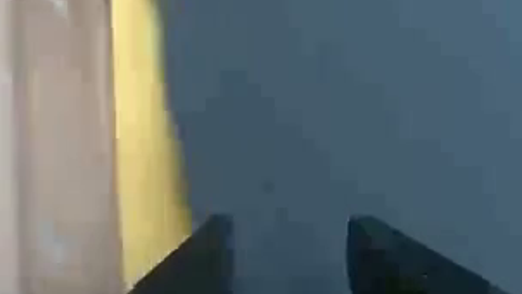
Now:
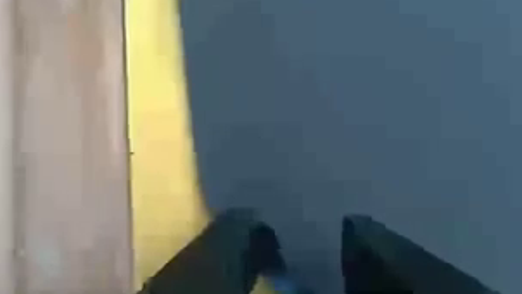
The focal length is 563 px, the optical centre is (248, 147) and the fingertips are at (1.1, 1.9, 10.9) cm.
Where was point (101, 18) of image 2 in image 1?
[91, 32]
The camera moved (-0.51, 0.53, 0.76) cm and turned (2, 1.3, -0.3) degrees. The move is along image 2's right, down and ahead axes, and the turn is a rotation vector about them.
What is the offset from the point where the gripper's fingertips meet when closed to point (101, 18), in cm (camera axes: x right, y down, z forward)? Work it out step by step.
Same point in image 1: (91, 32)
Lens distortion: small
With the camera's turn undone = (91, 32) rotated by (-2, -1.3, 0.3) degrees = (79, 51)
Shift in y = 51 − 18 = 33 px
Pixels from centre = 51 − 147 = -96 px
Depth = (focal length × move down − pixels from centre × move ahead) / shift = (563 × 0.53 − (-96) × 0.76) / 33 = (298.39 − (-72.96)) / 33 = 371.35 / 33 = 11.3 cm
Right of the camera = (x − centre x) × depth / focal length = (101 − 248) × 11.3 / 563 = -3.0 cm
Down from the camera = (y − centre y) × depth / focal length = (18 − 147) × 11.3 / 563 = -2.6 cm
From the fingertips = (right, down, depth) − fingertips = (-3.0, -2.6, 11.3) − (1.1, 1.9, 10.9) = (-4.1, -4.5, 0.4) cm
Would the fingertips close on that exact spot? no
